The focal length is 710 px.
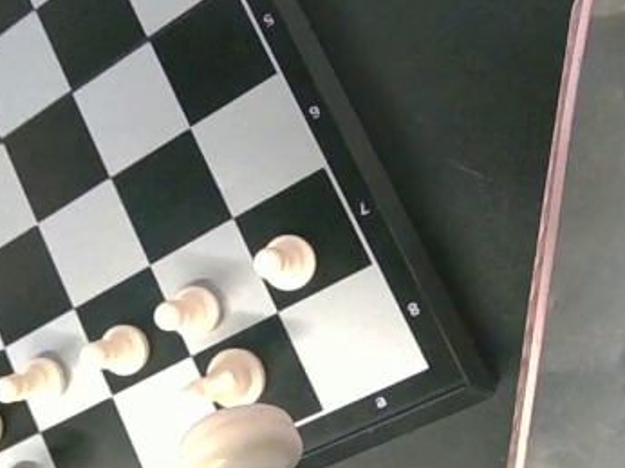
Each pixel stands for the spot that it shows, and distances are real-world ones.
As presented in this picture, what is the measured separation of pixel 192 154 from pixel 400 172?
0.208 ft

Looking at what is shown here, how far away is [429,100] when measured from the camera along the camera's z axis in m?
0.216

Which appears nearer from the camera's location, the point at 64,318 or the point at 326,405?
the point at 326,405

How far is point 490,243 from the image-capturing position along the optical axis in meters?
0.209

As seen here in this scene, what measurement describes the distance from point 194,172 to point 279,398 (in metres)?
0.073

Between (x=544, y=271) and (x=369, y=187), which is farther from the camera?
(x=369, y=187)

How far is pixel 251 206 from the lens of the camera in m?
0.212

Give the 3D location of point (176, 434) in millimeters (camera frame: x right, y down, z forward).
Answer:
(-43, 63, 215)

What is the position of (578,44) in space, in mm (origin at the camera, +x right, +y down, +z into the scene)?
(57, -40, 160)

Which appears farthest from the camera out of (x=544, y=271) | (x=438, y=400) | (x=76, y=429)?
(x=76, y=429)

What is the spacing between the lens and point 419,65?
8.54 inches

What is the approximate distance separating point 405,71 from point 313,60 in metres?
0.029

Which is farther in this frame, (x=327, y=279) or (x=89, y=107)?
(x=89, y=107)

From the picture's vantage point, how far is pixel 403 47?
21.8 centimetres

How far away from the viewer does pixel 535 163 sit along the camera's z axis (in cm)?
20.7

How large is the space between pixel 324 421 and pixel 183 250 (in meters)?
0.067

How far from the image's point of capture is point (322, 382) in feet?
0.668

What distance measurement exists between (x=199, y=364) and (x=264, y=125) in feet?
0.245

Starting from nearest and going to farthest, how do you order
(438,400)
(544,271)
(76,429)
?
(544,271), (438,400), (76,429)

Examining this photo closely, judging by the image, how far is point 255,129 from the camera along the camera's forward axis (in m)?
0.213

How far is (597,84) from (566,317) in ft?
0.210

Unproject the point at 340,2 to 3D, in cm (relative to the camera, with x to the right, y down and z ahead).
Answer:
(0.8, -7.1, 22.4)

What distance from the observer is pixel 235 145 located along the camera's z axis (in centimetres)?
21.4
